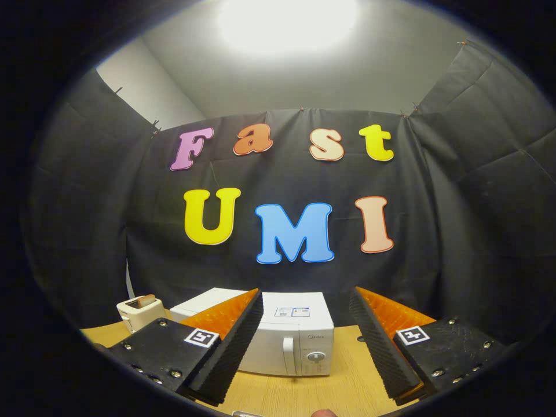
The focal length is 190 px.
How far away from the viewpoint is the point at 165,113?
182.1cm

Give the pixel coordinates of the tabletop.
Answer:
(303,394)

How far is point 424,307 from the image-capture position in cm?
53.4

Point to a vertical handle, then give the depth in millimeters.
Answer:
[289, 356], 277 millimeters

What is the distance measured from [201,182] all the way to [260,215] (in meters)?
0.420

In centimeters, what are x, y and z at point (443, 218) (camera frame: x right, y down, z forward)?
(67.9, 4.1, 56.3)

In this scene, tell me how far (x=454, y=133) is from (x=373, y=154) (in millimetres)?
480

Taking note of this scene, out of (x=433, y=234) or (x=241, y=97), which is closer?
(x=433, y=234)

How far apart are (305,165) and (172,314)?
89.9 cm

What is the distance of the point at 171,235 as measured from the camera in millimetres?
902

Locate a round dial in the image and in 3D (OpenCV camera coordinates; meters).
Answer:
(315, 356), at (0.063, 0.364, 0.279)

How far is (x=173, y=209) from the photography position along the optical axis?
952mm

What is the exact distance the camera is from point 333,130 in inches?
39.14

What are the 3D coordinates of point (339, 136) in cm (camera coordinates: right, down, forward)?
(33.6, -47.9, 97.2)

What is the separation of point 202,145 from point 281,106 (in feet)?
6.400

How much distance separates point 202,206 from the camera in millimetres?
934

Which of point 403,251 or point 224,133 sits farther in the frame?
point 224,133

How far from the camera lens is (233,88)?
2.169 meters

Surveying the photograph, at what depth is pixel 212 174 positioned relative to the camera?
0.995 m

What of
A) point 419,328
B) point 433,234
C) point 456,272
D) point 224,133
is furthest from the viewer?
point 224,133
